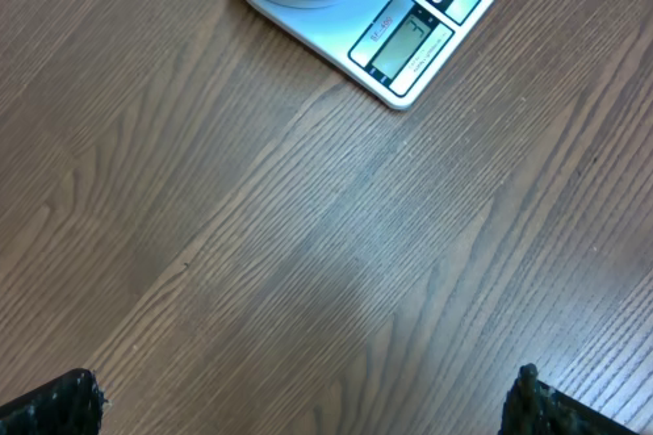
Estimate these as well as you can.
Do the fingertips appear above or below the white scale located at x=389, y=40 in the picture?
In the picture, the fingertips are below the white scale located at x=389, y=40.
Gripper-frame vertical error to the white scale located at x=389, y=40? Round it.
The gripper should go 6 centimeters up.
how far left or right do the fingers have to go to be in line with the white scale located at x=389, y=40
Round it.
It's 6 centimeters to the right.
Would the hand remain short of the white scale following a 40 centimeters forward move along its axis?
No.
